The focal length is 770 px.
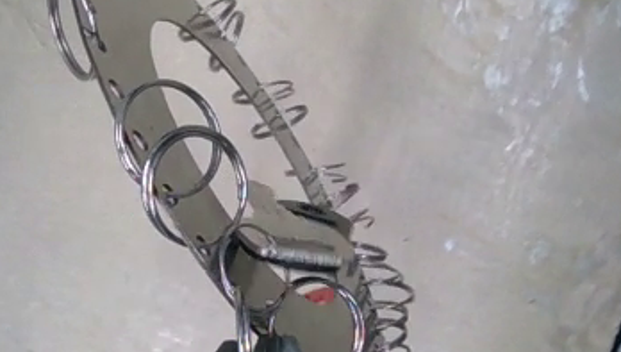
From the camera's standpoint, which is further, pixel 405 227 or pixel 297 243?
pixel 405 227

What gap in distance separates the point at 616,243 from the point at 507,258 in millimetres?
55

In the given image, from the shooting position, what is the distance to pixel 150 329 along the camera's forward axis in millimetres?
360

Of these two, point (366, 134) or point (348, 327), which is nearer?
point (348, 327)

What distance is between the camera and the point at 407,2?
361mm

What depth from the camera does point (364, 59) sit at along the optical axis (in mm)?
361

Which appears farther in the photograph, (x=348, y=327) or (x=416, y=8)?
(x=416, y=8)

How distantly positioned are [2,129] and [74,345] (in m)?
0.105

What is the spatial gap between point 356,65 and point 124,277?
14.7cm

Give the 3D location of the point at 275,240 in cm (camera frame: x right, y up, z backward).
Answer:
(-0.7, -1.3, -15.0)

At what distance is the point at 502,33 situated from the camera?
36.5 cm

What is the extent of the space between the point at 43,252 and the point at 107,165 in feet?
0.167

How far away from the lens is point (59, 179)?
1.156ft

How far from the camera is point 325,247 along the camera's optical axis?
0.157 metres

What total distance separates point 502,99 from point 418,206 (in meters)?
0.064

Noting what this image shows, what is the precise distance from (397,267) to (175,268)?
0.346 feet

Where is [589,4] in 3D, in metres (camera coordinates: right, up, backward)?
(0.132, 0.081, -0.368)

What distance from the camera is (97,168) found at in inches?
13.91

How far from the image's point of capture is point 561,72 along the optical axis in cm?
36.9

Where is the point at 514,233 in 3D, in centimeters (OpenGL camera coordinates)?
(9.9, -2.8, -37.2)

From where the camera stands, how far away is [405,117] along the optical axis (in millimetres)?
364
